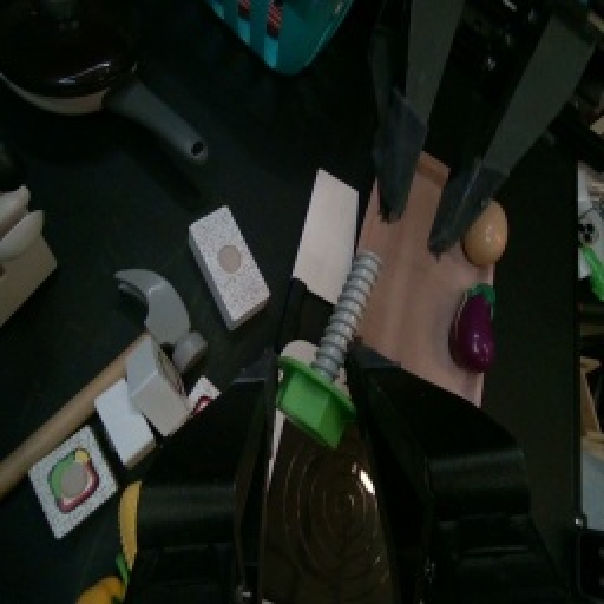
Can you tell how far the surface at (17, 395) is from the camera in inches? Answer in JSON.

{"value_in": 10.0}

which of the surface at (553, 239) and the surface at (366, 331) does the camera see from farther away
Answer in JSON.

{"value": "surface at (553, 239)"}

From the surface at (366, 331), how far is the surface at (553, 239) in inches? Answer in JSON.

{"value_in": 11.8}

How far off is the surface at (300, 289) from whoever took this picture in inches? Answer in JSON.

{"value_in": 13.0}

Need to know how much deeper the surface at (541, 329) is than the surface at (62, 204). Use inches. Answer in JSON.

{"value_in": 4.7}

